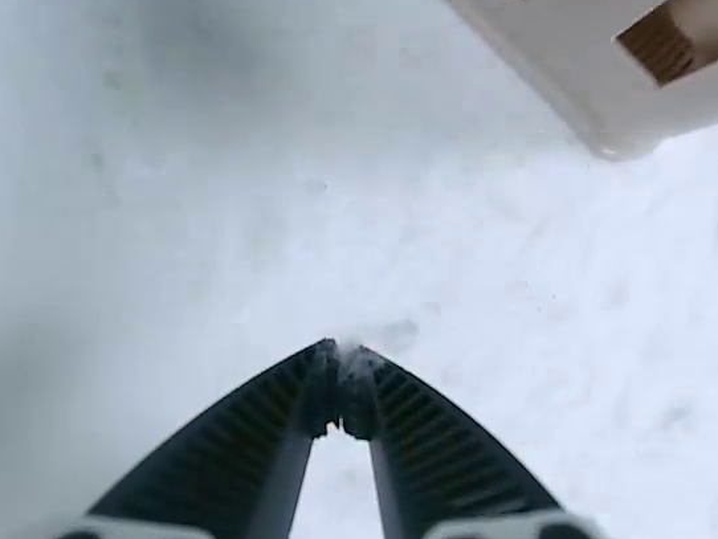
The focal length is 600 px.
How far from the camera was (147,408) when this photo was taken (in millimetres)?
243

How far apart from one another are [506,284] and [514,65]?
91mm

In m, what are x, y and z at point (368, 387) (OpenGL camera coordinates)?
(0.002, -0.024, -0.124)

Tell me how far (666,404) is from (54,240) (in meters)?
0.260

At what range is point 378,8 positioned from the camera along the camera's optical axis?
245 millimetres

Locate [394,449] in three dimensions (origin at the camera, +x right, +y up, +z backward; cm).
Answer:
(0.6, -3.1, -10.2)

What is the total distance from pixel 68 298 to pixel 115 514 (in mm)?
175

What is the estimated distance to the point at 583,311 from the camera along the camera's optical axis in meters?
0.251

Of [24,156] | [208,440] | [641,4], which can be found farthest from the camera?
[24,156]

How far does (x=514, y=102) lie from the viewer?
24.9cm

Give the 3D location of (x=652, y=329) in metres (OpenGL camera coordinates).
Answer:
(0.124, -0.025, -0.252)

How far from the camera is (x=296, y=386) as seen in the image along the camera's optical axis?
121 mm

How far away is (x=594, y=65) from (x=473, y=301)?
101 mm

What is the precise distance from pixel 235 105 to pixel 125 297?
0.089m

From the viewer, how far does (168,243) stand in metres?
0.242

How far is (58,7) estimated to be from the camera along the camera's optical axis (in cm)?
23.7

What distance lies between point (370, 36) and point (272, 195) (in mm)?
77

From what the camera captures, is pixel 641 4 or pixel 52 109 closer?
pixel 641 4

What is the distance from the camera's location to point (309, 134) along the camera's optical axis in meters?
0.245

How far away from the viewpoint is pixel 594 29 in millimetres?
192

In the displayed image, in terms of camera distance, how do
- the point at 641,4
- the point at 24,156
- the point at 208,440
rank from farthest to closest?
the point at 24,156 → the point at 641,4 → the point at 208,440

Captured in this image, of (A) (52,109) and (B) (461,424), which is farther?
(A) (52,109)
